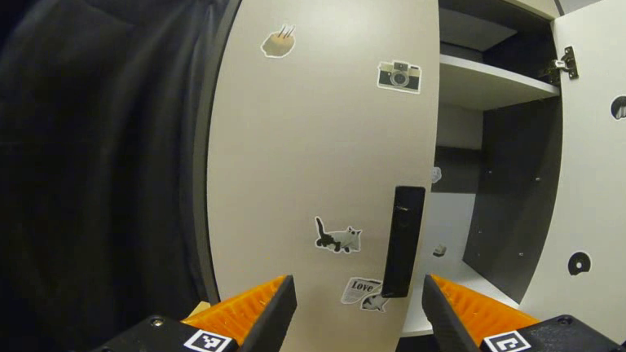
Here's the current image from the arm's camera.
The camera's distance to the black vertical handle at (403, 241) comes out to 23.0 centimeters.
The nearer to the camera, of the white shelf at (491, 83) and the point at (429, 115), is the point at (429, 115).
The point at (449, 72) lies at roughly 28.7 centimeters from the camera.
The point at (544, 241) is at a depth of 27.3 centimeters.
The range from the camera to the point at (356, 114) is 25.2 centimeters.
